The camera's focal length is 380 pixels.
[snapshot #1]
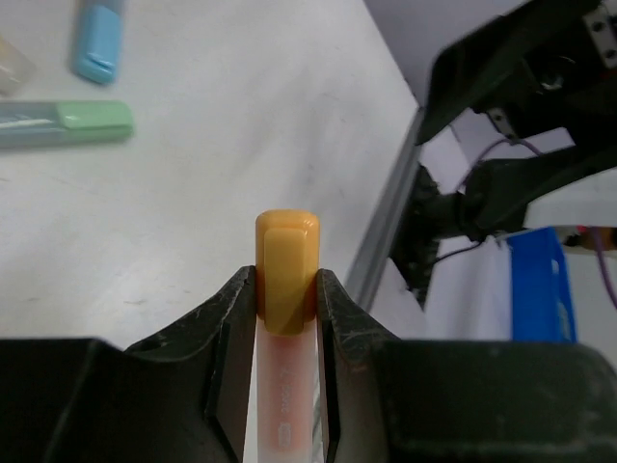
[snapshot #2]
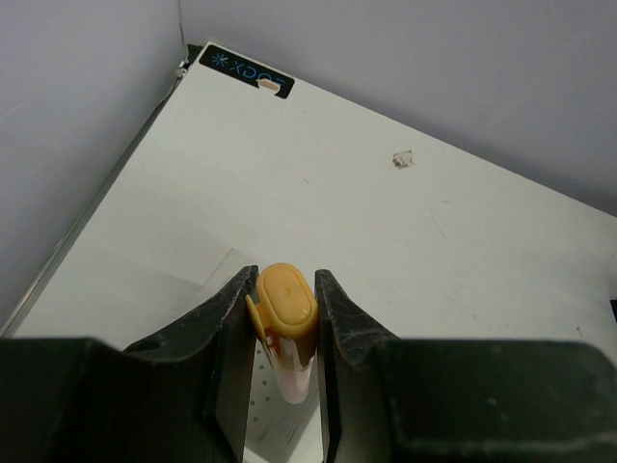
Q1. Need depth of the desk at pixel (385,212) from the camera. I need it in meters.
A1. 0.412 m.

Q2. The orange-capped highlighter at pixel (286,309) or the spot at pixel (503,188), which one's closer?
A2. The orange-capped highlighter at pixel (286,309).

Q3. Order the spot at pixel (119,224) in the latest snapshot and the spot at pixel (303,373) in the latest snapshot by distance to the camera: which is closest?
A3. The spot at pixel (303,373) in the latest snapshot.

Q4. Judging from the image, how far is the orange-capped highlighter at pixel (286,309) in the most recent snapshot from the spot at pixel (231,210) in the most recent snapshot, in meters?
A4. 0.279 m.

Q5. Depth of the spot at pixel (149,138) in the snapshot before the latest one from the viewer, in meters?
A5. 0.258 m.

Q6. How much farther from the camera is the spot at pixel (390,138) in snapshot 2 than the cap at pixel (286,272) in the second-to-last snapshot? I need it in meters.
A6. 0.312 m.

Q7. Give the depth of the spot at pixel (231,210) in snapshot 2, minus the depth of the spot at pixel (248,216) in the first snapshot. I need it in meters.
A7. 0.067 m.

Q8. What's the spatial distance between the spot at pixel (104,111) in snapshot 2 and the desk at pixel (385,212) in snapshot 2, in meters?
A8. 0.298 m.

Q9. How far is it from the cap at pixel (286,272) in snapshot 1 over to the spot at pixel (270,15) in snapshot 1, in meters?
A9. 0.338 m.

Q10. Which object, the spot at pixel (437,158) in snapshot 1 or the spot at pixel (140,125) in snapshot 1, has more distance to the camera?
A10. The spot at pixel (437,158) in snapshot 1.

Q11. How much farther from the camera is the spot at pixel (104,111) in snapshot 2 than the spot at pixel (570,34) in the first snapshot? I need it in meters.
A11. 0.118 m.

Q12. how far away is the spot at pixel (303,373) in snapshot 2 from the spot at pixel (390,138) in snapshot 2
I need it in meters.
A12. 0.371 m.

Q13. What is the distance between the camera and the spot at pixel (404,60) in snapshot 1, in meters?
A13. 0.674 m.

